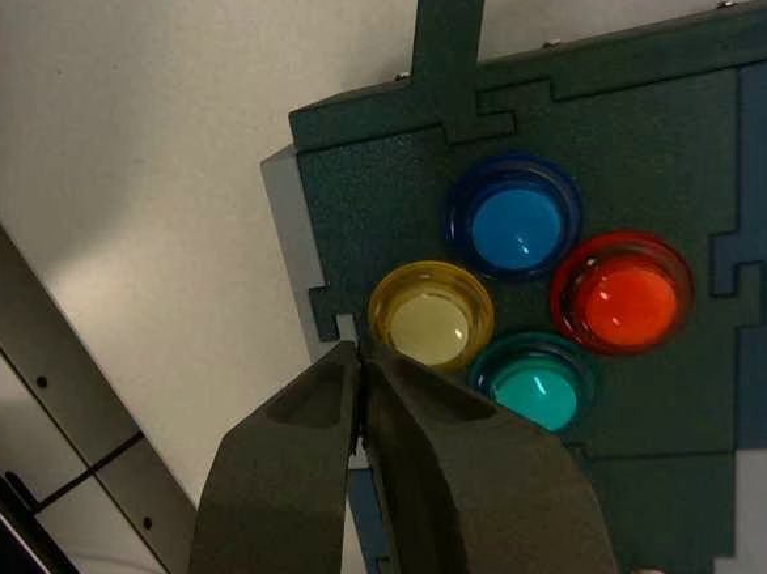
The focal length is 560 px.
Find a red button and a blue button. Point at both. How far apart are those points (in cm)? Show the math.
Red button: pixel (621, 293), depth ≈ 12.8 cm
Blue button: pixel (516, 220), depth ≈ 12.8 cm
Offset in the image plane ≈ 3.0 cm
Depth offset = 12.8 − 12.8 = 0.0 cm
Straight-line distance = √(offset in the image plane² + depth offset²) = √(3.0² + 0.0²) = 3.0 cm
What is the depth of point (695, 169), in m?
0.124
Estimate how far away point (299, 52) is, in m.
0.216
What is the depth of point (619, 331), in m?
0.131
